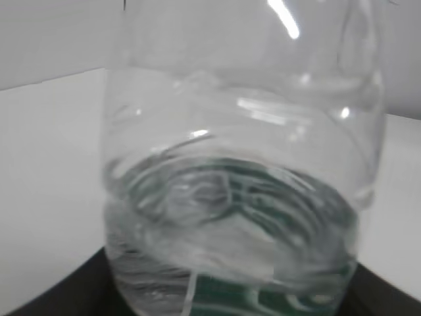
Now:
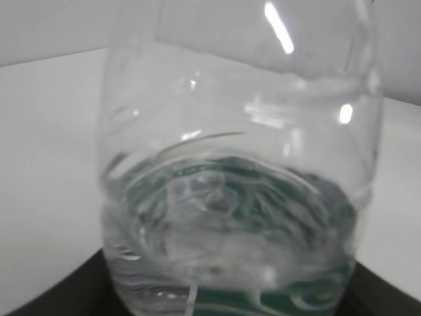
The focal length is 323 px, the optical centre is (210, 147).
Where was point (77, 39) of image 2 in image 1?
[25, 70]
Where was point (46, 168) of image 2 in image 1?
out of view
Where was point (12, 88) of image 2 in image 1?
out of view
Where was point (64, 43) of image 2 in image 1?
[9, 76]
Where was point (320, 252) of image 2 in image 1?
on the gripper
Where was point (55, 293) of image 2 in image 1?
on the gripper
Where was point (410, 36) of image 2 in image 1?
[397, 43]
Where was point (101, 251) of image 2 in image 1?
on the gripper
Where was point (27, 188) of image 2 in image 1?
out of view
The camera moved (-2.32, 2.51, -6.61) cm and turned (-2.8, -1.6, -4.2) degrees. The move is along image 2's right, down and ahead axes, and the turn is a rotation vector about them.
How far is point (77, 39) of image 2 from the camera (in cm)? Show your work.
In image 1: (25, 70)
Lens distortion: small
Corrected for the turn = (25, 70) rotated by (2.8, 1.6, 4.2) degrees = (41, 41)
Shift in x = 41 - 77 = -36 px
Pixels from centre = 41 - 210 = -169 px
Depth = (focal length * move right - pixels from centre * move ahead) / shift = (323 * (-2.32) - (-169) * (-6.61)) / (-36) = (-749.36 - 1117.09) / (-36) = -1866.45 / (-36) = 51.8 cm
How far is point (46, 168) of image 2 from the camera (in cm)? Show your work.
In image 1: out of view, so can't triangulate
Estimated depth: about 24.6 cm
